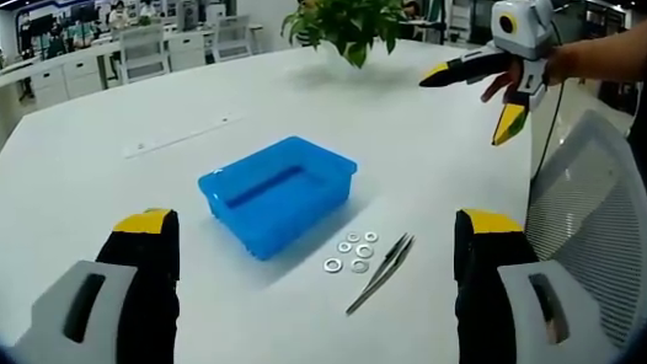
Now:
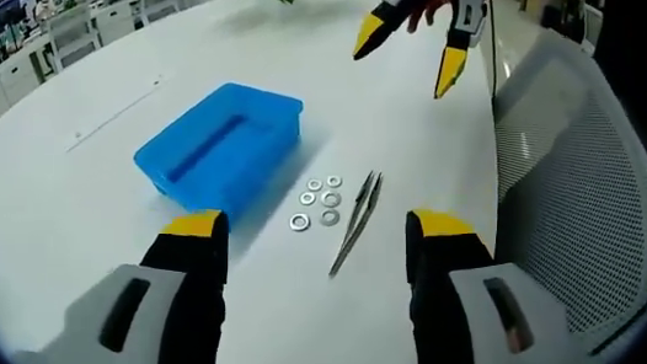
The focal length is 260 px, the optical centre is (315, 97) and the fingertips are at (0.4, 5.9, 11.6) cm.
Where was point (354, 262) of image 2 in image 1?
[373, 306]
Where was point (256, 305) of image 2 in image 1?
[273, 330]
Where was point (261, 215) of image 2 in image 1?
[299, 254]
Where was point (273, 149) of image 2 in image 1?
[323, 201]
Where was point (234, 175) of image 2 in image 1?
[284, 216]
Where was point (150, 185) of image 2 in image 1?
[206, 207]
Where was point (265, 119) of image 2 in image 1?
[320, 174]
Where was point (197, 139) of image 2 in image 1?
[257, 179]
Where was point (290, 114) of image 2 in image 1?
[344, 174]
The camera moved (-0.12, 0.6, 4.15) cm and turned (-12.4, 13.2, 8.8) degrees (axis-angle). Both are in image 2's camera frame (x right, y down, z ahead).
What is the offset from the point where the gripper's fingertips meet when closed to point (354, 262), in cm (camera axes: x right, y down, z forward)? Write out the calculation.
In image 1: (373, 306)
Lens distortion: too large to triangulate
Estimated depth ≈ 18.4 cm
Right of the camera ≈ 3.3 cm
Down from the camera ≈ 13.8 cm
From the fingertips = (right, down, depth) - fingertips = (3.3, 13.8, 18.4) - (0.4, 5.9, 11.6) = (2.9, 7.9, 6.8) cm
Between the fingers? no
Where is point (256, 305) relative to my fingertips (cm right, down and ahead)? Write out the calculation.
In image 1: (273, 330)
Lens distortion: too large to triangulate
Estimated depth ≈ 15.1 cm
Right of the camera ≈ -4.6 cm
Down from the camera ≈ 16.3 cm
From the fingertips = (right, down, depth) - fingertips = (-4.6, 16.3, 15.1) - (0.4, 5.9, 11.6) = (-5.0, 10.4, 3.5) cm
Between the fingers? no
